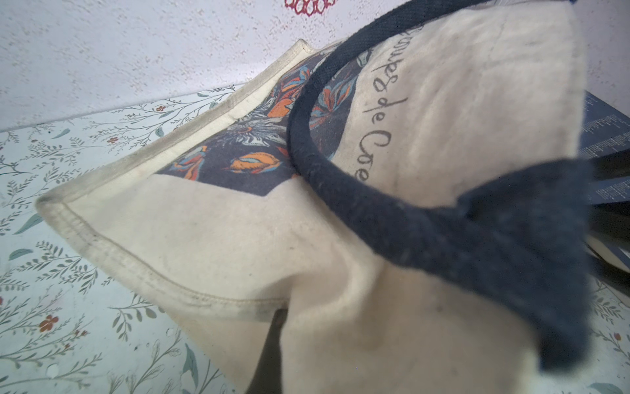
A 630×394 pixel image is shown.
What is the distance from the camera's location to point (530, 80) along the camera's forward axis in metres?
0.066

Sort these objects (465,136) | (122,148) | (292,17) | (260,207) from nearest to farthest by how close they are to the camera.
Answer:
(465,136)
(260,207)
(122,148)
(292,17)

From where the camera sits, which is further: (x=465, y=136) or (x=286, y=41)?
(x=286, y=41)

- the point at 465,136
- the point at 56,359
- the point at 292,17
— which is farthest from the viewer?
the point at 292,17

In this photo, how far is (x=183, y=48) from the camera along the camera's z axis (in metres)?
0.403

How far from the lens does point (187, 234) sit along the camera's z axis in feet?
0.347

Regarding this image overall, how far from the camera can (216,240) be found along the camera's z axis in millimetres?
103

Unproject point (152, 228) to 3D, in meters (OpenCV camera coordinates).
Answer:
(-0.075, 0.016, 0.112)

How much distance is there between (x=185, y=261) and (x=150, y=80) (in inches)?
18.31

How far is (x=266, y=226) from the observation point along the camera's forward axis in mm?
91

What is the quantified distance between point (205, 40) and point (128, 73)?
0.150m

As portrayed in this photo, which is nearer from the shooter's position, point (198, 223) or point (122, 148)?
point (198, 223)

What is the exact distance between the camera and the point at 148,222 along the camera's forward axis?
115 millimetres

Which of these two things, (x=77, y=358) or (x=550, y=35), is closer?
(x=550, y=35)

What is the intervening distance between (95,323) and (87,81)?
1.299 ft

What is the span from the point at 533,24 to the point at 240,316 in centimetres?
14.6

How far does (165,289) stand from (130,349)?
6.69 inches

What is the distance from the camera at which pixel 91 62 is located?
372mm

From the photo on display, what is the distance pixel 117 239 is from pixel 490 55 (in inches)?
7.10

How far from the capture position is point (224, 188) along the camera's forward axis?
11.2 cm

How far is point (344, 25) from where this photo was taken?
465mm

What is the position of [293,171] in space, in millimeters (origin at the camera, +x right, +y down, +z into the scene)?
(-4, -11, 113)

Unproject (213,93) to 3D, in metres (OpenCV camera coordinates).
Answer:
(-0.164, -0.180, 0.419)
